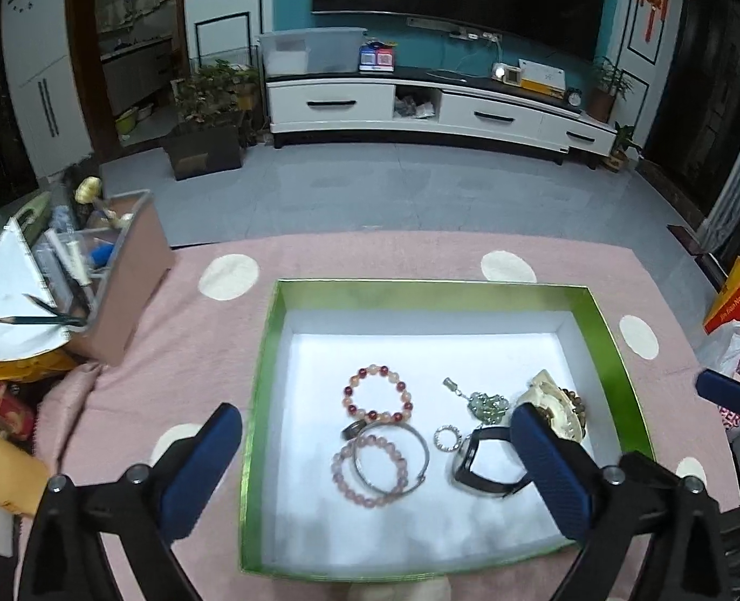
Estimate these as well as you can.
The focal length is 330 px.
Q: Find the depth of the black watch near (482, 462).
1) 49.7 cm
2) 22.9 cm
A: 2
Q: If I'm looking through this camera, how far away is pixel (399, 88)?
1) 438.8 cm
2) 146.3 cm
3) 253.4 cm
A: 2
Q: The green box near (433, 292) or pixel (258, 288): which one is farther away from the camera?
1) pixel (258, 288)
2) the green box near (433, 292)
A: 1
